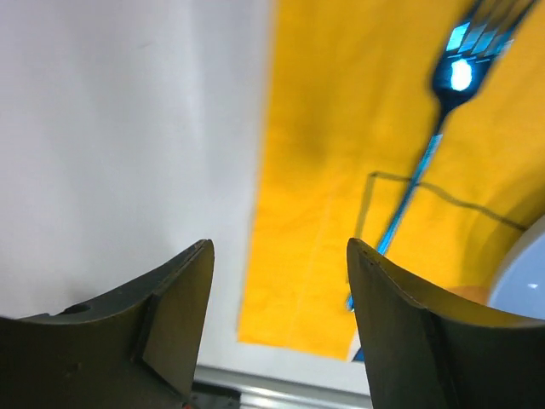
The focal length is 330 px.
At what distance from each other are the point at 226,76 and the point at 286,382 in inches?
12.14

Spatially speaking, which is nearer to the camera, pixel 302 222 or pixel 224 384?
pixel 302 222

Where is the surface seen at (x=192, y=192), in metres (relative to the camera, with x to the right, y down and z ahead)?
(-0.051, -0.007, 0.203)

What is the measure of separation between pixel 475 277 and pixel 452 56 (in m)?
0.141

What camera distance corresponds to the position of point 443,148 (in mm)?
163

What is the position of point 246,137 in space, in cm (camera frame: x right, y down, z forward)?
(-1.6, -3.6, 17.6)

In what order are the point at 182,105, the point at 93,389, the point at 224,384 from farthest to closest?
the point at 224,384, the point at 182,105, the point at 93,389

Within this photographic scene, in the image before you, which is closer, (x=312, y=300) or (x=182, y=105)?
(x=182, y=105)

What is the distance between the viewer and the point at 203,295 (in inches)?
5.17

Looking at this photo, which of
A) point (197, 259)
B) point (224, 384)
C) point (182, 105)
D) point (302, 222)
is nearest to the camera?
point (197, 259)

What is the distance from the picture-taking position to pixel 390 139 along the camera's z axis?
0.538 ft

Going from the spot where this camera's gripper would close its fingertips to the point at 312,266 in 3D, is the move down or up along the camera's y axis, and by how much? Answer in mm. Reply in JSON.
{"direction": "down", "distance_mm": 22}

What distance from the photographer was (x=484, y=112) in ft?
0.492

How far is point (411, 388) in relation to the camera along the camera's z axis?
0.076 m

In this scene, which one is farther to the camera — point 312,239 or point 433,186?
point 312,239

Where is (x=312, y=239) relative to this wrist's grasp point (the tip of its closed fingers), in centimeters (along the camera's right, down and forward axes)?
(2.1, 0.3, 6.1)

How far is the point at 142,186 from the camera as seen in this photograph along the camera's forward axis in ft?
0.677

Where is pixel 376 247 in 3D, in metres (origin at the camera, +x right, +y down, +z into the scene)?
(0.062, 0.026, 0.207)

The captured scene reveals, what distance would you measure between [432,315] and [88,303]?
7.8 centimetres

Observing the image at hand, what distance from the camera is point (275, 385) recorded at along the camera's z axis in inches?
13.63

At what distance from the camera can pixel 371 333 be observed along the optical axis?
0.109m

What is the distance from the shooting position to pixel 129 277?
26.4 centimetres

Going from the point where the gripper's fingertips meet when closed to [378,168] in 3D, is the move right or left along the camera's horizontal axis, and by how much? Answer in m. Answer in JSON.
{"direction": "right", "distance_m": 0.052}

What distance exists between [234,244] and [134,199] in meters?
0.071

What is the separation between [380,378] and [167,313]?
66 millimetres

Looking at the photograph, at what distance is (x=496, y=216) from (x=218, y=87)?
16.4 centimetres

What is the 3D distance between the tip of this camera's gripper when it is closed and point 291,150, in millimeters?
55
